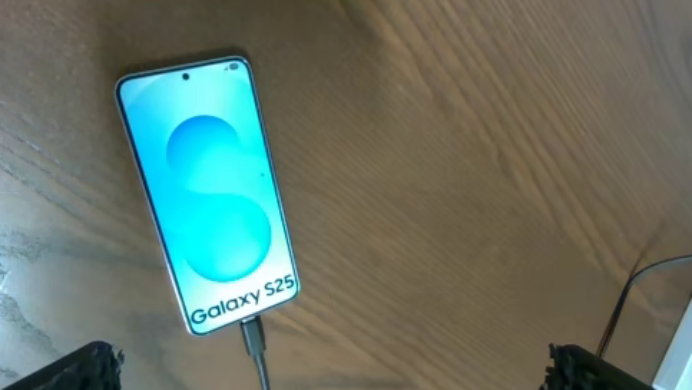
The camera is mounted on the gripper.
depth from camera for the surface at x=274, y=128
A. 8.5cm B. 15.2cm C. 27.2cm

C

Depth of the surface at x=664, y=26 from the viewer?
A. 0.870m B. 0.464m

B

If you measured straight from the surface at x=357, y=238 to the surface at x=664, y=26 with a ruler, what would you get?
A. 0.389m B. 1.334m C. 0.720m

A

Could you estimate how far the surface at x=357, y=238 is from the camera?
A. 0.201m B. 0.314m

B

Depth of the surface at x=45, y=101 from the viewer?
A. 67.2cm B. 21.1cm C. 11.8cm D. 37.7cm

B

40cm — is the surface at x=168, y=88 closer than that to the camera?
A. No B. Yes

B

